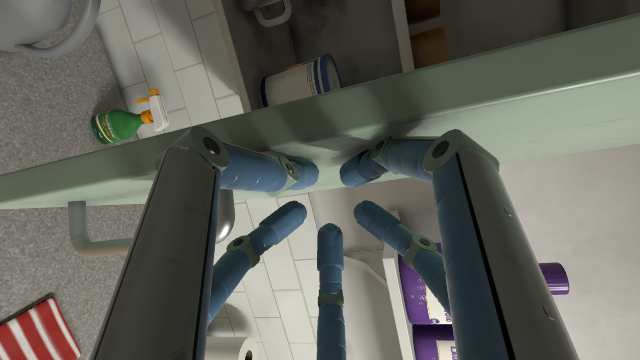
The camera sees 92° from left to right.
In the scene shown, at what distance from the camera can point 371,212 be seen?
0.538 ft

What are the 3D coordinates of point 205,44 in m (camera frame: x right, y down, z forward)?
(-0.298, -0.352, 0.806)

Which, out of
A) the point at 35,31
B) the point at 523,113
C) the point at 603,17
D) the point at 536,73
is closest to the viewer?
the point at 536,73

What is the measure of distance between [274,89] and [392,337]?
78.7 centimetres

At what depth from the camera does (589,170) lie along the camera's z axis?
26.03 inches

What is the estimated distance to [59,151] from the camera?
0.740 metres

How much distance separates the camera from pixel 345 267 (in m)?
0.892

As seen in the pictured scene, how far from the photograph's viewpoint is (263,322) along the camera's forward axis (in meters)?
1.029

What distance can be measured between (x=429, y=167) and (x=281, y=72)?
50.0 centimetres

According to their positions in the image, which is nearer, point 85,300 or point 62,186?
point 62,186

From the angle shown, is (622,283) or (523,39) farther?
(622,283)

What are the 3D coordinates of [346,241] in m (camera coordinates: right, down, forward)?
(0.074, 0.172, 0.867)

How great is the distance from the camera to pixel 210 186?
0.071m

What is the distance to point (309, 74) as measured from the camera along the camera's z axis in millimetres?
507

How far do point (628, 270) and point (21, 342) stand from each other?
4.242 feet

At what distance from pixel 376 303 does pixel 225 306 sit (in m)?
0.515

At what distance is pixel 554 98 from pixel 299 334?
105.3 centimetres

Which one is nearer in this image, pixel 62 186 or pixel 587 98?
pixel 587 98

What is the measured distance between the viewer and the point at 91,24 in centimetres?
60.3

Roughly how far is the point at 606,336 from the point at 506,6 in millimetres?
803

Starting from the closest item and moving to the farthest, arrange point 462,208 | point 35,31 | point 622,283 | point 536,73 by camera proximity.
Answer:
point 462,208 < point 536,73 < point 35,31 < point 622,283

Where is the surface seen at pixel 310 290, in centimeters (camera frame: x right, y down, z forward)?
(-2.9, 33.5, 94.0)

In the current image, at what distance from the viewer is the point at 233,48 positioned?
0.489 meters
